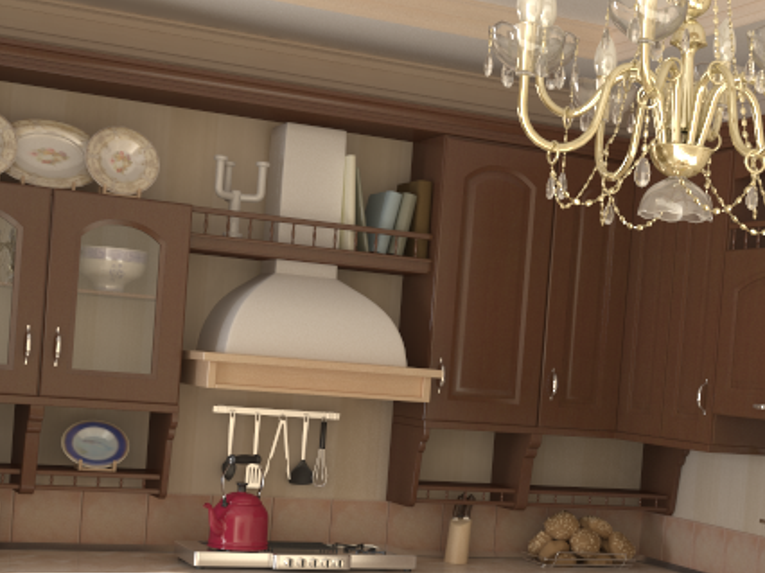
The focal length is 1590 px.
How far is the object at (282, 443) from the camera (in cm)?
520.3
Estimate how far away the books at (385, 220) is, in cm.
522.7
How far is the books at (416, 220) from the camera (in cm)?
527.6
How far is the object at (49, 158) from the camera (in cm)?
471.8
